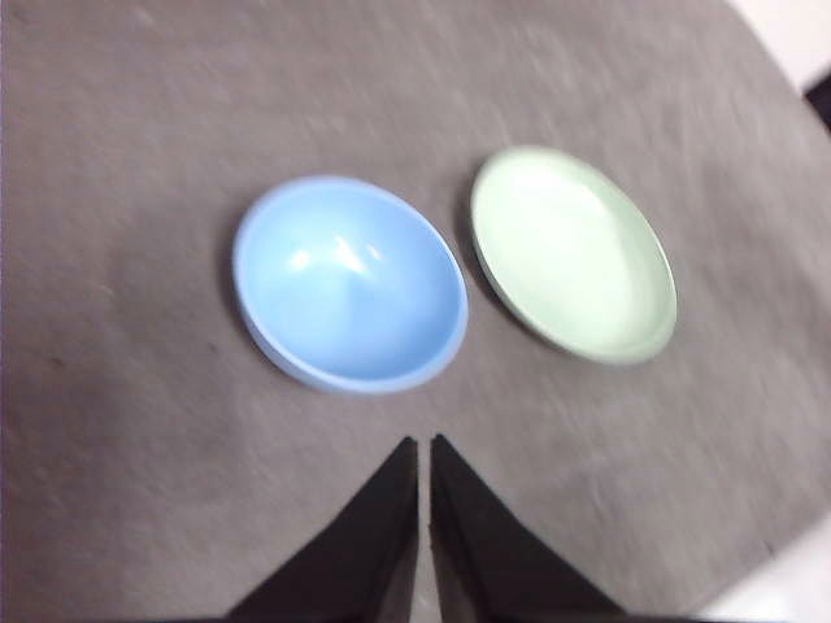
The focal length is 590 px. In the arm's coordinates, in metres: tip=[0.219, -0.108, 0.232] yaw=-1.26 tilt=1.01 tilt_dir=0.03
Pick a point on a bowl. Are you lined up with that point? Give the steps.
Bowl: at (349, 284)
Spot straight below the gripper: (252, 603)
Error right in the picture ≈ 0.030 m
Error up in the picture ≈ 0.186 m
Picture right, in the arm's axes = (cos(yaw), sin(yaw)) = (cos(-1.26), sin(-1.26)) = (0.306, -0.952)
Picture up, in the arm's axes = (-sin(yaw), cos(yaw)) = (0.952, 0.306)
Move = error right × picture right + error up × picture up = 0.030 × (0.306, -0.952) + 0.186 × (0.952, 0.306) = (0.186, 0.028) m
New position = tip + move = (0.219, -0.108) + (0.186, 0.028) = (0.405, -0.080) m
Length of the move = √(0.186² + 0.028²) = 0.188 m
Lined up (within 0.02 m)? 0.188 ≥ 0.02, so no
